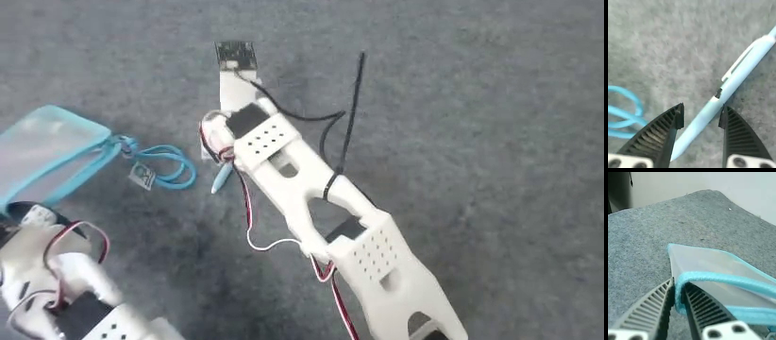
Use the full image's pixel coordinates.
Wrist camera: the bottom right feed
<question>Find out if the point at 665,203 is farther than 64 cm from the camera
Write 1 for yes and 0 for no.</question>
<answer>0</answer>
